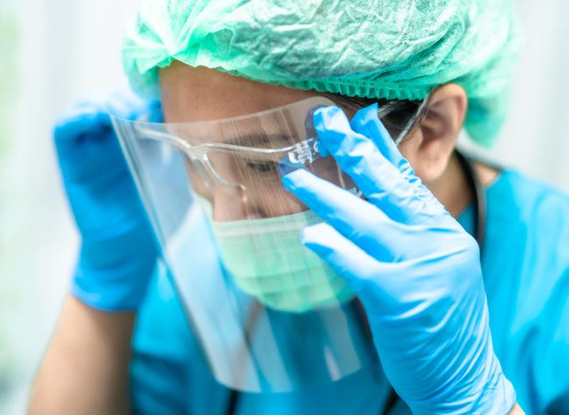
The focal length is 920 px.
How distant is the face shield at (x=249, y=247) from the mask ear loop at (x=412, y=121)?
Roughly 4.6 inches.

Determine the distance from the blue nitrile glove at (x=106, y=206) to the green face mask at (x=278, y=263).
Roughly 6.9 inches.

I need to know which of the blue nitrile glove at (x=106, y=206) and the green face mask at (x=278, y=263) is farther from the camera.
The blue nitrile glove.

